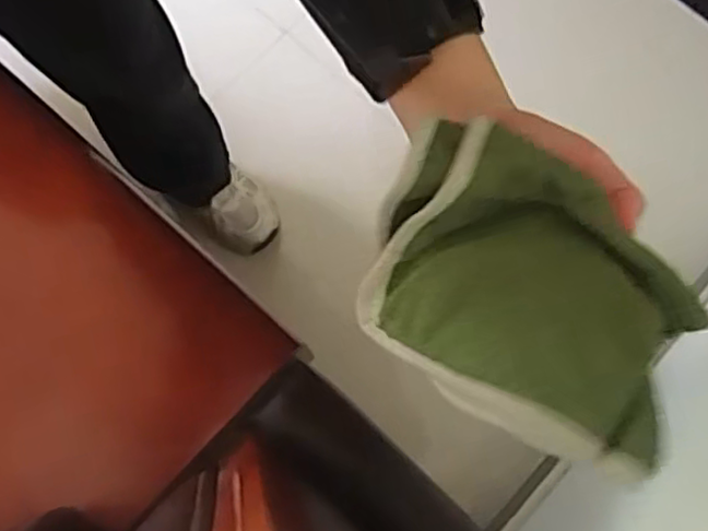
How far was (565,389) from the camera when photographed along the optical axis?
0.268m

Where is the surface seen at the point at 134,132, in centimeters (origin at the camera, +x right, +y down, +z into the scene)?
(-27.8, -16.8, 93.5)

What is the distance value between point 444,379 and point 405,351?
0.089 ft

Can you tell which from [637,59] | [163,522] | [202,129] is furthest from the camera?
[637,59]

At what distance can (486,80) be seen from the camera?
367mm

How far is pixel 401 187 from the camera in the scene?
12.35 inches

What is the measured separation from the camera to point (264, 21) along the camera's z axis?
53.99 inches

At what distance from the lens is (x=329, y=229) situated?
1.444 metres

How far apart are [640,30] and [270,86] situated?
27.06 inches

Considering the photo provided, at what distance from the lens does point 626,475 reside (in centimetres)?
25.2

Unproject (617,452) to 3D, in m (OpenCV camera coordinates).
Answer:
(0.094, 0.066, 0.253)

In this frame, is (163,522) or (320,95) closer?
(163,522)

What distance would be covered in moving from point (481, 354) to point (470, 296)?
2.8 centimetres

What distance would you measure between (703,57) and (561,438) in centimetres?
122.1

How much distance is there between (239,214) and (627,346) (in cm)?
90.4

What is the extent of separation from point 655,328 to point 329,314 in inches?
46.35

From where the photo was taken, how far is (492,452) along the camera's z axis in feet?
4.171

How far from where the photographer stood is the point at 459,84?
14.40 inches

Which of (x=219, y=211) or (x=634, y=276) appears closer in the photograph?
(x=634, y=276)

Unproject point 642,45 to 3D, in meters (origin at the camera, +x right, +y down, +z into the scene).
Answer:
(0.520, -0.396, 1.298)

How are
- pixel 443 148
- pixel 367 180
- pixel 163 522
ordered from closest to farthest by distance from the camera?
pixel 443 148, pixel 163 522, pixel 367 180

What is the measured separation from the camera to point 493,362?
290 millimetres

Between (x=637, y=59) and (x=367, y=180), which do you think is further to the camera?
(x=367, y=180)
